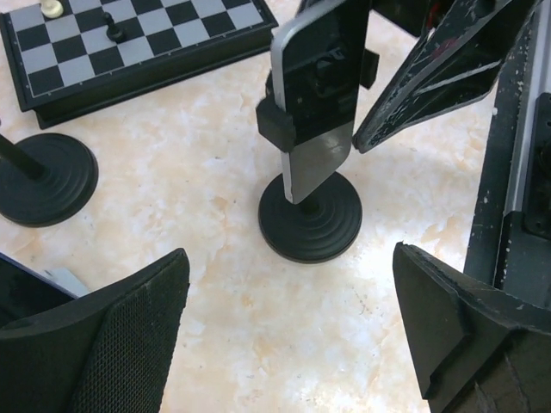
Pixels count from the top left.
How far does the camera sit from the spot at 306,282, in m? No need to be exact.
It's about 0.39 m away.
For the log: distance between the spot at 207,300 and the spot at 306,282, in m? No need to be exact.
It's about 0.10 m.
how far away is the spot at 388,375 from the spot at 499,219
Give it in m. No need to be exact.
Looks like 0.22 m.
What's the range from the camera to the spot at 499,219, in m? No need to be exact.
Its depth is about 0.42 m.
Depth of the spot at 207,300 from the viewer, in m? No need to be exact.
0.39 m, roughly.
